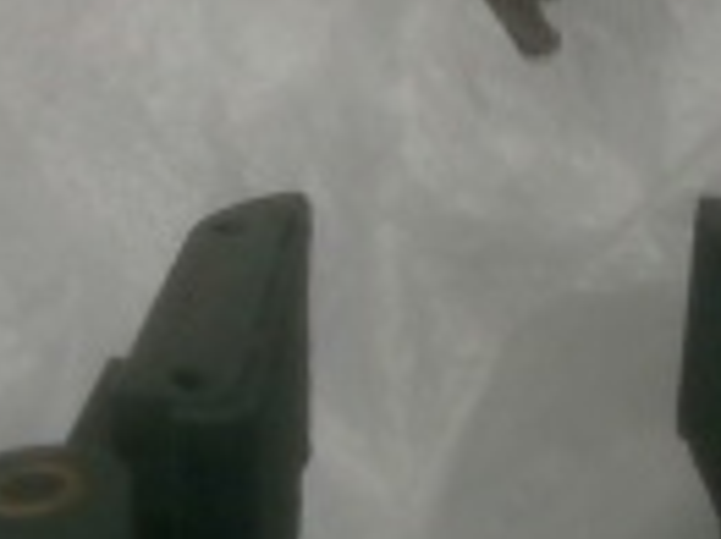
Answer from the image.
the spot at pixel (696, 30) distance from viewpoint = 15.8 centimetres
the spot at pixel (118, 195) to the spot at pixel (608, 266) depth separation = 2.6 centimetres
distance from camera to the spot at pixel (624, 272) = 14.3 centimetres
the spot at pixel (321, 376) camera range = 15.3 centimetres
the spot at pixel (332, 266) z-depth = 15.7 centimetres
